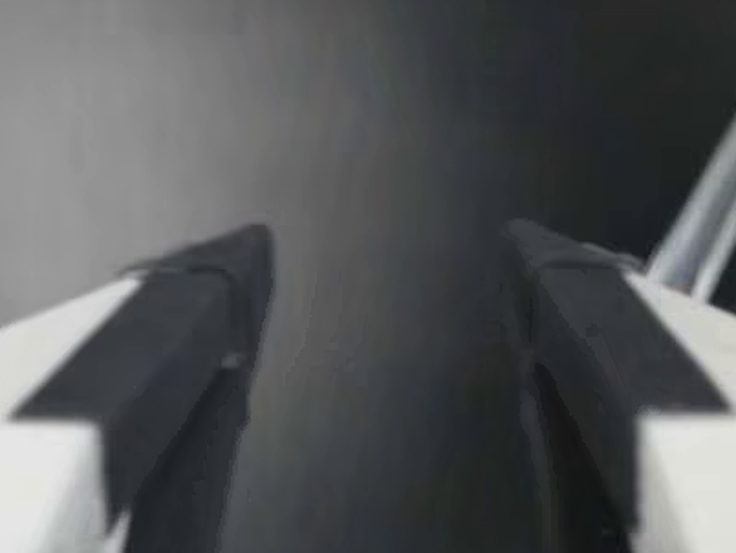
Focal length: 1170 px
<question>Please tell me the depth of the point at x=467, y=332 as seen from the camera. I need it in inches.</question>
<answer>Roughly 11.4in from the viewpoint.</answer>
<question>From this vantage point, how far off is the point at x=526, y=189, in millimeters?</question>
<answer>About 292mm.</answer>
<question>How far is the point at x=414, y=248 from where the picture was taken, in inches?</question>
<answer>Its depth is about 11.6in.</answer>
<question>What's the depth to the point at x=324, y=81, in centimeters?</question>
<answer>I'd say 30.6cm.</answer>
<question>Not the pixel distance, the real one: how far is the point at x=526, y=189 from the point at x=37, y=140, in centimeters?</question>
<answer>It comes to 13.3cm.</answer>
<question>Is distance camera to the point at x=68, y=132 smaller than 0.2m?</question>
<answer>No</answer>
